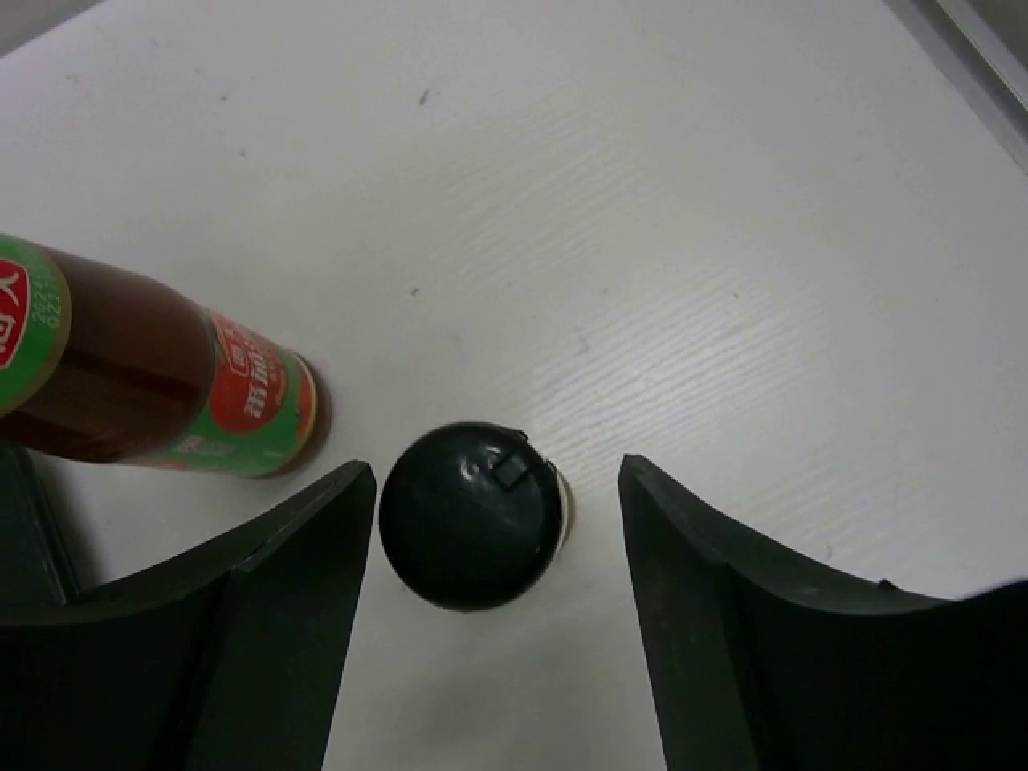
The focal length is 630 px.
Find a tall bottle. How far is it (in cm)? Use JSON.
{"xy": [119, 373], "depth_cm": 14.6}
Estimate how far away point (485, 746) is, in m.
0.225
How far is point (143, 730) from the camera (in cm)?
6.2
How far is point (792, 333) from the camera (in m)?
0.242
